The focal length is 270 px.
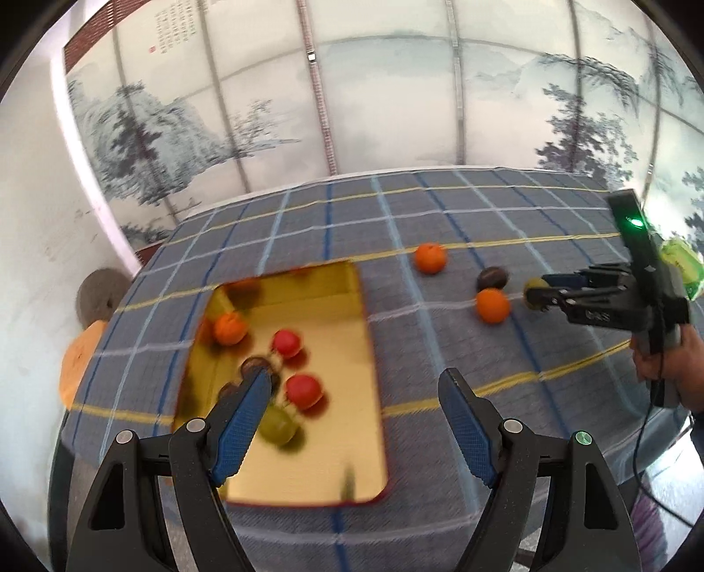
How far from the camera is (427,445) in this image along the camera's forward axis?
188 mm

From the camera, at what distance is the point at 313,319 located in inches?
11.87

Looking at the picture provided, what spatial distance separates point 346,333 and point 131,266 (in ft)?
6.09

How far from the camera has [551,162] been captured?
2.450 feet

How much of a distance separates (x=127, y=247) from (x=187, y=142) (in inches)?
34.27

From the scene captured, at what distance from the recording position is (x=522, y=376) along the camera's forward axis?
21.1 centimetres

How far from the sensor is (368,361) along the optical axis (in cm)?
25.5

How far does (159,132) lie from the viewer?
864 millimetres

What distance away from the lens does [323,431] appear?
21.0cm

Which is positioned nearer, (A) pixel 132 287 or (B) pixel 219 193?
(A) pixel 132 287

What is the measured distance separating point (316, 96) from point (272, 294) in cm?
80.3

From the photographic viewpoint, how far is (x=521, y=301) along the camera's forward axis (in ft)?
0.90

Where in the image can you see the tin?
(373, 396)

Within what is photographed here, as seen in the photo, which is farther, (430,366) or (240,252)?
(240,252)

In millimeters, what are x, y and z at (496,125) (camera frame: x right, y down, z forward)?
(524, -633, 738)

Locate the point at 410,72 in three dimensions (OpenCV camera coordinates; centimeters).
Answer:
(19.4, -75.5, 65.8)

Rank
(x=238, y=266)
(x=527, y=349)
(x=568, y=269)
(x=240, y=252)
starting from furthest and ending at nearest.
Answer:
(x=240, y=252) > (x=238, y=266) > (x=568, y=269) > (x=527, y=349)

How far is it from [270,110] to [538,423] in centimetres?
114.9
